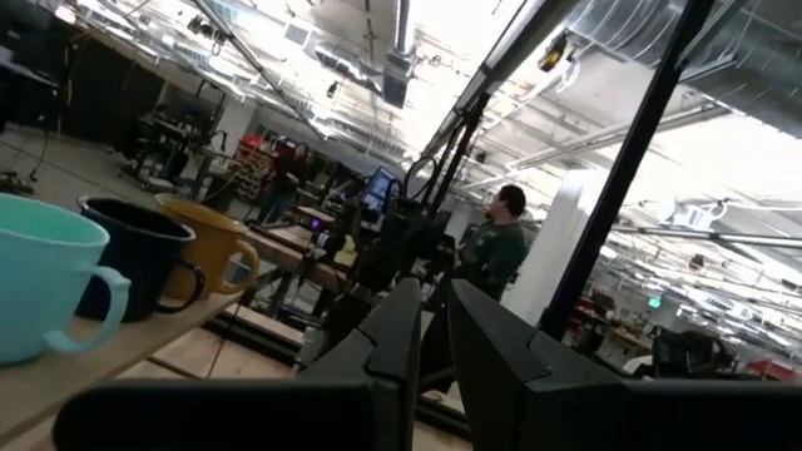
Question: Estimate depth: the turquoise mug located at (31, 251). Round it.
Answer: ~0.24 metres

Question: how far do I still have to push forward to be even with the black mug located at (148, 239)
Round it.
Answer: ~0.24 metres

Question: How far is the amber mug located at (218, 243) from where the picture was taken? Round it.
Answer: ~0.48 metres

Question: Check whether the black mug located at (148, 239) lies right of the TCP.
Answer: no

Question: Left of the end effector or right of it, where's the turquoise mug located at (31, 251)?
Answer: left

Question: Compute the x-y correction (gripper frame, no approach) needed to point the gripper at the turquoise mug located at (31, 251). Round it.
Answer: left: 0.23 metres / down: 0.04 metres

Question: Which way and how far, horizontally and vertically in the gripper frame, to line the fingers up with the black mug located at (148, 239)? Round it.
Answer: left: 0.24 metres / down: 0.08 metres

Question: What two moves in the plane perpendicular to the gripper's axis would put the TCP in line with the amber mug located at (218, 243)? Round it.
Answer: left: 0.23 metres / down: 0.12 metres

